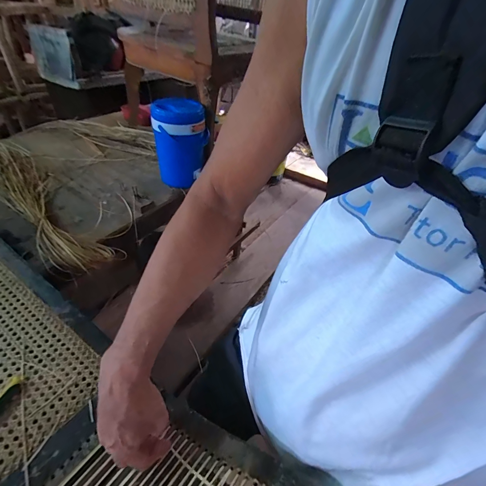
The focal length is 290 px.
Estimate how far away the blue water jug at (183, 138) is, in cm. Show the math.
Edges: (172, 97), (187, 189)
Physical size ≈ 31.3 cm
Apparent size = √((187 − 172)² + (189 − 97)²) = 93 px
Distance = focal length × physical size / apparent size = 290 × 31.3 / 93 = 97.6 cm
